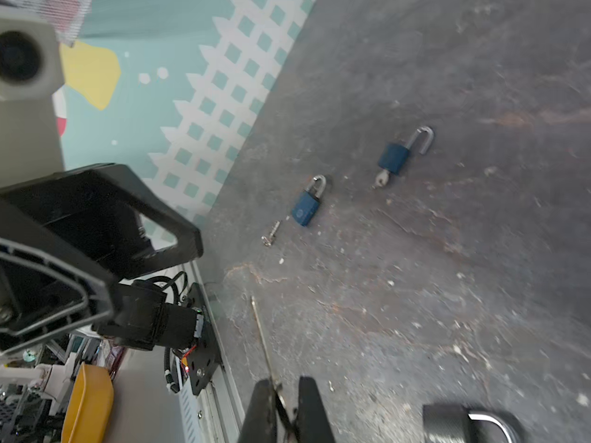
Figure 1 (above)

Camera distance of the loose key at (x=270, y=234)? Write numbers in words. Forty-six centimetres
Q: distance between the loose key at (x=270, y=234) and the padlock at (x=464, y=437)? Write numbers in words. Thirty-two centimetres
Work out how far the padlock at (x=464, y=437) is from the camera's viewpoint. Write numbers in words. Nineteen centimetres
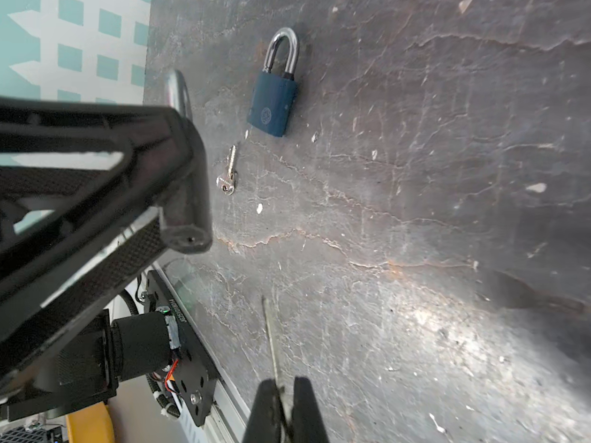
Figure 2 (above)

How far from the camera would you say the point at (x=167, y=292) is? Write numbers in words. Thirty-nine centimetres
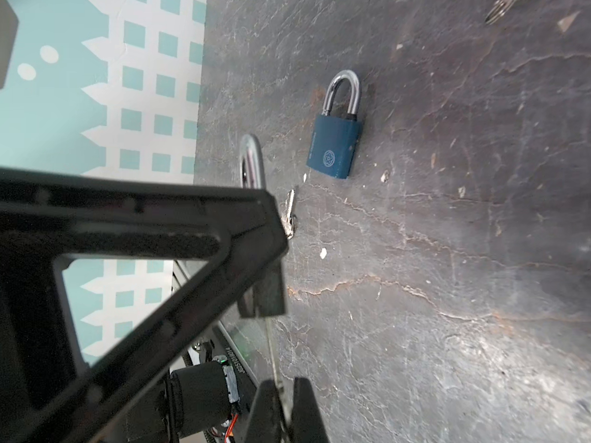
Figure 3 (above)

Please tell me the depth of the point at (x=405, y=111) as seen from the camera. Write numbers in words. Eighteen centimetres
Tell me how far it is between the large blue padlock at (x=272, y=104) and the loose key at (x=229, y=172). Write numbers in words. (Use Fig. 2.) Eight centimetres
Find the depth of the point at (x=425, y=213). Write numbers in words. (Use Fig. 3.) Seventeen centimetres
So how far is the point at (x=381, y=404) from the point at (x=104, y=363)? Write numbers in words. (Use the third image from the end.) Ninety-two centimetres
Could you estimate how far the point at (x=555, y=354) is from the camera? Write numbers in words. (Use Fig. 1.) Eighteen centimetres
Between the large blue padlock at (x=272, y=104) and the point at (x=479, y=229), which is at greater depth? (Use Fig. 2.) The large blue padlock at (x=272, y=104)
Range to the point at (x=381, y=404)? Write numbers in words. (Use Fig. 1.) Twenty-four centimetres
